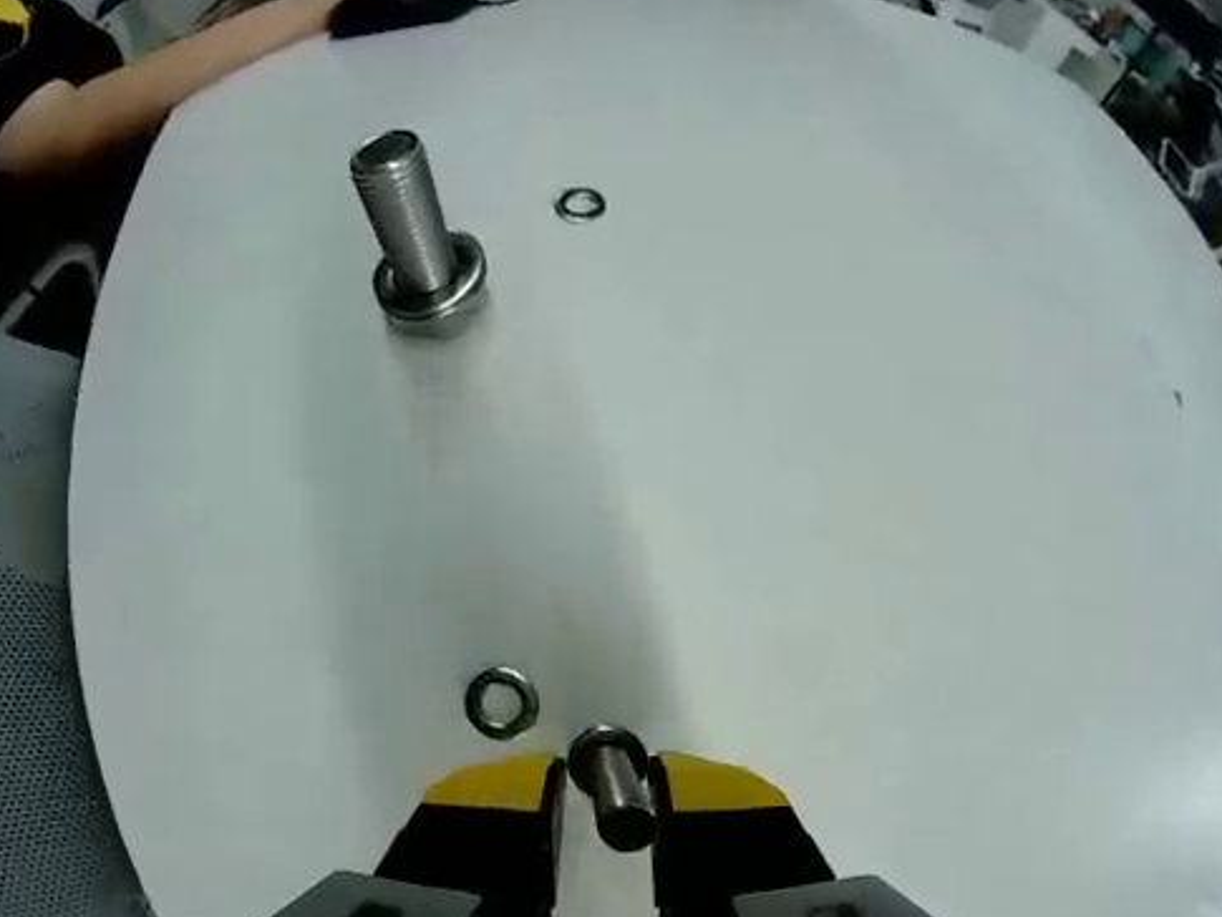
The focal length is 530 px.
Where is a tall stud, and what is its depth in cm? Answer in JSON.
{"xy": [406, 210], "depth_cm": 11.2}
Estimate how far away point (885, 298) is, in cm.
16.8
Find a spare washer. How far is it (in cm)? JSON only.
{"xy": [497, 701], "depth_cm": 13.4}
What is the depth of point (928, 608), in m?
0.14
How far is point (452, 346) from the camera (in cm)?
16.0
